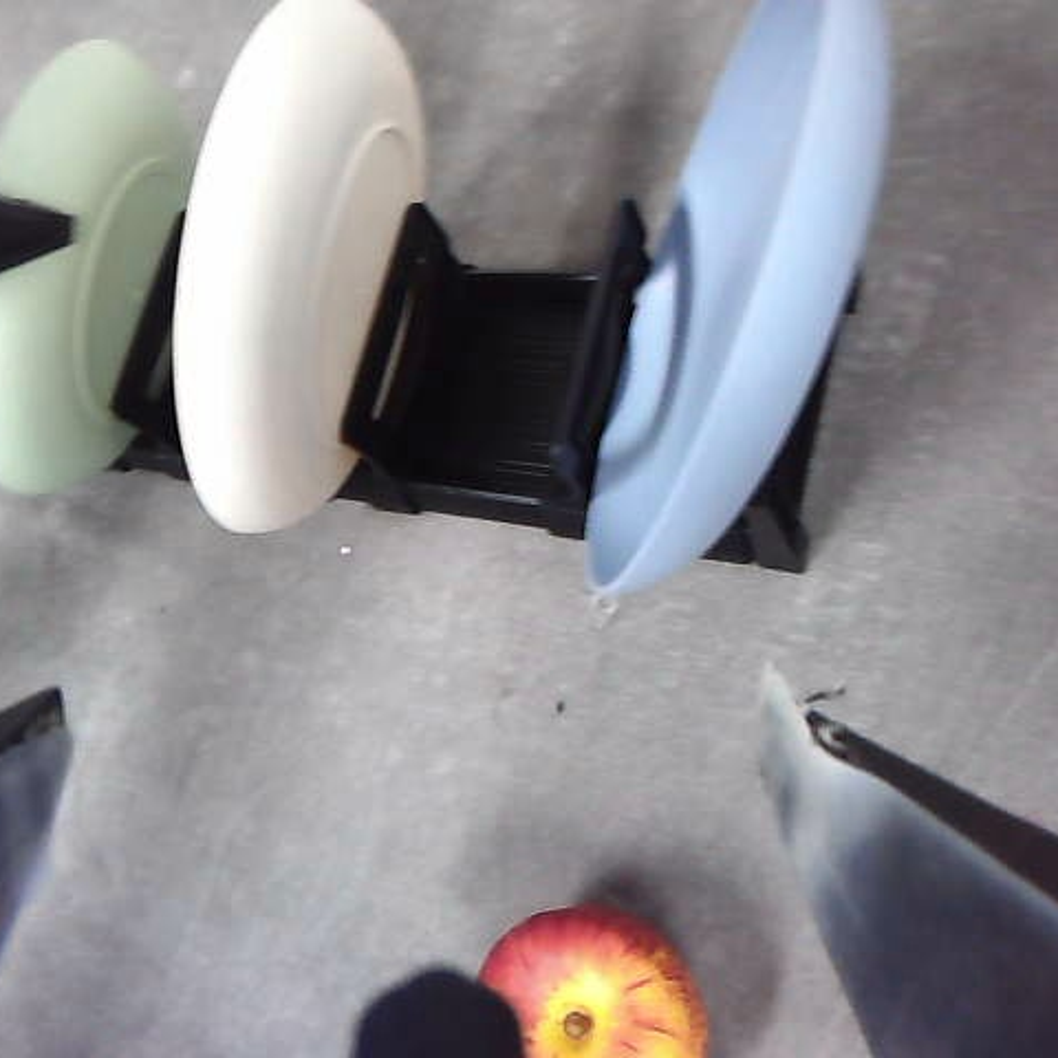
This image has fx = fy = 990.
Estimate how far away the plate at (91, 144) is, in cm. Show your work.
Physical size ≈ 18.8 cm
Edges: (16, 489), (116, 44)
Size in pixels = √((116 − 16)² + (489 − 44)²) = 456 px
Distance from the camera = focal length × physical size / size in pixels = 990 × 18.8 / 456 = 40.8 cm
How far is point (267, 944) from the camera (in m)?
0.413
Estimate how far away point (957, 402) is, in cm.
36.0
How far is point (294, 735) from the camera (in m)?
0.440
